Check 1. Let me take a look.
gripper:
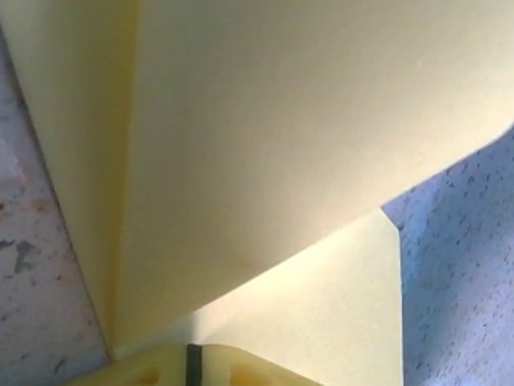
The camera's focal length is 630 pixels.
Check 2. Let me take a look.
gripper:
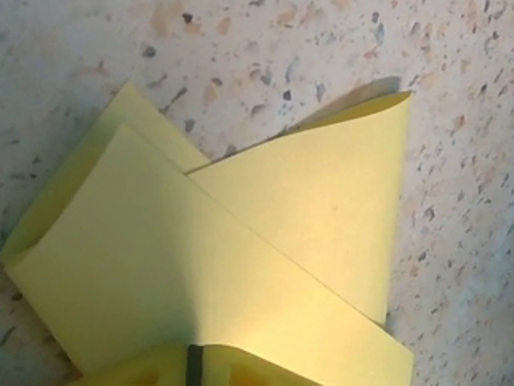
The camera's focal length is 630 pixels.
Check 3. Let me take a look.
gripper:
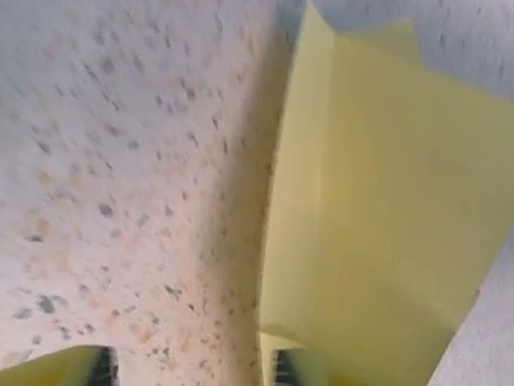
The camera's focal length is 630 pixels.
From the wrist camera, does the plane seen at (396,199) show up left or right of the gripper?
Pretty sure it's right.
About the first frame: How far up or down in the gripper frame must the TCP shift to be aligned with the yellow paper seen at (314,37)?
A correction of 1.9 inches up.
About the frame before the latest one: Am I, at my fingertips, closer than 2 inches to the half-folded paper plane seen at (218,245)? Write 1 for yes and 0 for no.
1
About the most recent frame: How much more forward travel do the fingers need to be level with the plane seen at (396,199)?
4.3 inches or so.
